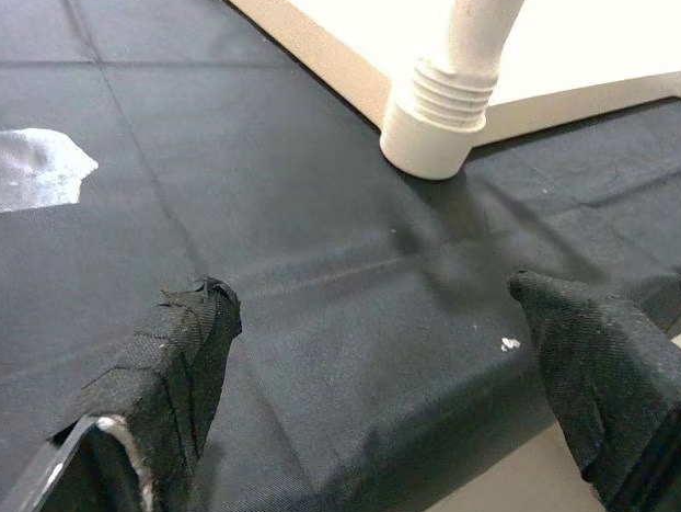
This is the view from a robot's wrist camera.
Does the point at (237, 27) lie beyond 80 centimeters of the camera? No.
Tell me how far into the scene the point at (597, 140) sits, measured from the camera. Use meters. Roughly 0.372 meters.
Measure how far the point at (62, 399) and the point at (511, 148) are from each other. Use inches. The distance is about 12.2 inches.
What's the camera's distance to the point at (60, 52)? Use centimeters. Looks like 27.5 centimeters.
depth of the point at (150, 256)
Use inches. Approximately 7.3 inches.
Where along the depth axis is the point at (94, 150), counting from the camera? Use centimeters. About 22.2 centimeters from the camera.
